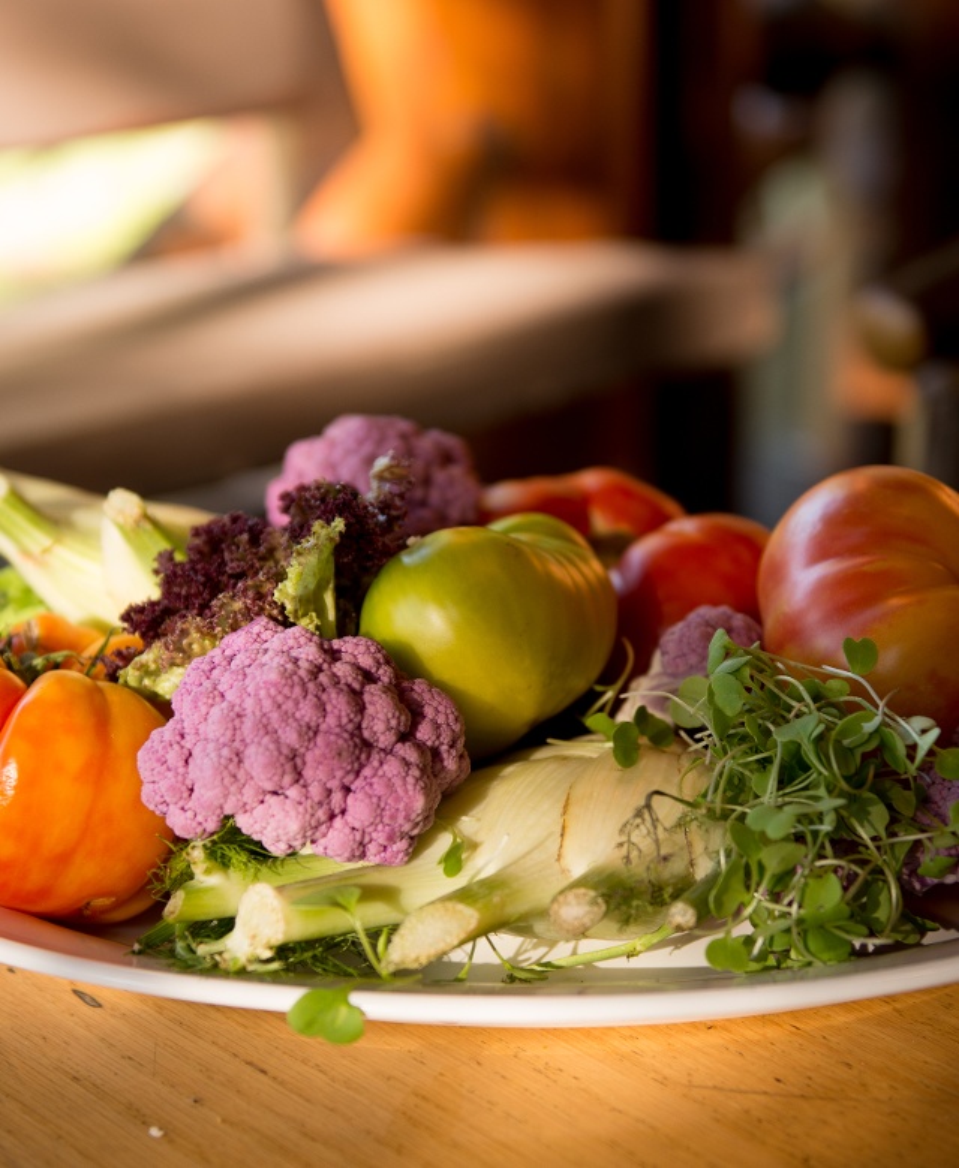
Input: The dark red heirloom tomato located at <687, 575> is how far from the camera? (Unit: mm) Roughly is fine.
Output: 752 mm
Input: In this picture, how far from the camera is the green stem located at <613, 950>? (Unit: mm) Roughly is fine.
Output: 590 mm
Input: What depth does the camera see the red tomato located at <586, 502> at? (Unit: mm) Roughly is fine.
Output: 847 mm
Input: Is the green tomato located at <498, 620> nearer than 400 mm to the camera or not? Write 1 for yes and 0 for no.
Output: 0
